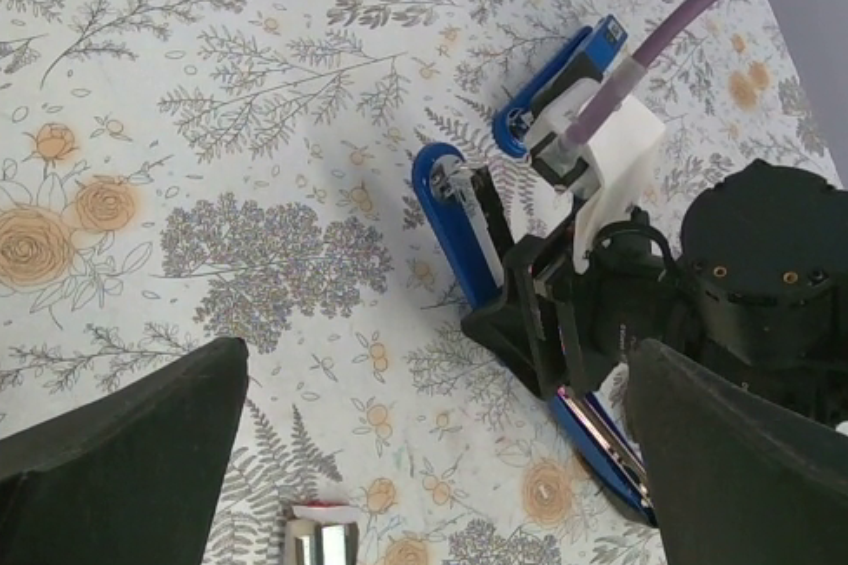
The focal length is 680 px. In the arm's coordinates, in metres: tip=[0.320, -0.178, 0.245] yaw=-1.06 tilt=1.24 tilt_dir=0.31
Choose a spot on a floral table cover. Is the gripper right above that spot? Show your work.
Floral table cover: pixel (181, 56)
Going straight down, the gripper lands at: (208, 424)
Offset right in the image: about -0.038 m
Offset up in the image: about 0.200 m
Image right, in the arm's axes = (cos(yaw), sin(yaw)) = (cos(-1.06), sin(-1.06)) = (0.489, -0.872)
Image up, in the arm's axes = (-sin(yaw), cos(yaw)) = (0.872, 0.489)
Move = offset right * image right + offset up * image up = -0.038 * (0.489, -0.872) + 0.200 * (0.872, 0.489) = (0.156, 0.131) m
Goal = tip + move = (0.320, -0.178) + (0.156, 0.131) = (0.476, -0.047) m
Length of the move = sqrt(0.156^2 + 0.131^2) = 0.204 m
Lined up (within 0.02 m)? 0.204 >= 0.02, so no
